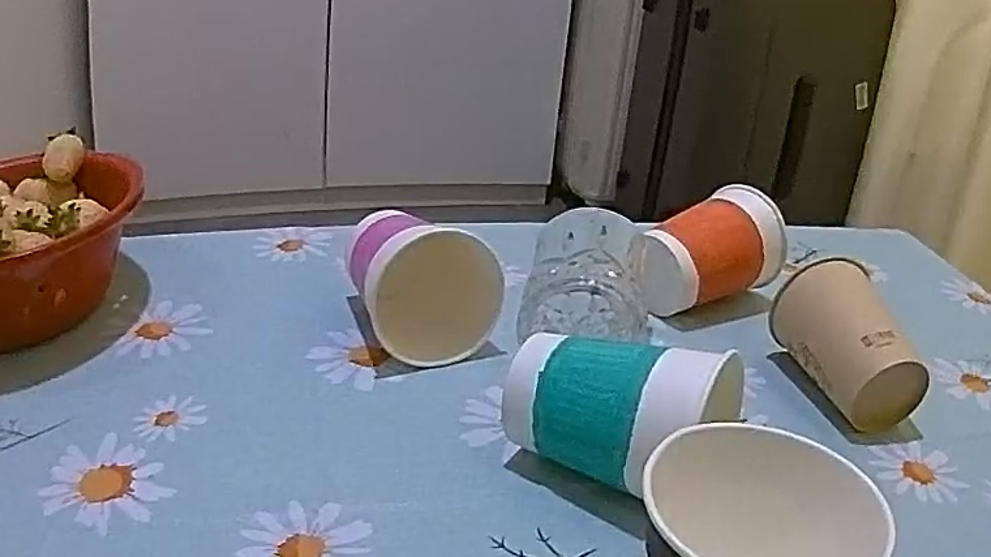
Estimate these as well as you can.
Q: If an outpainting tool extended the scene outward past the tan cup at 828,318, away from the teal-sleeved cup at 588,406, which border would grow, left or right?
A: right
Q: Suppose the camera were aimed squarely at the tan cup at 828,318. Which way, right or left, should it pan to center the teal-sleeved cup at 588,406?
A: left
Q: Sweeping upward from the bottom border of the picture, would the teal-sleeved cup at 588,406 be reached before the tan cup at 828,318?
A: yes
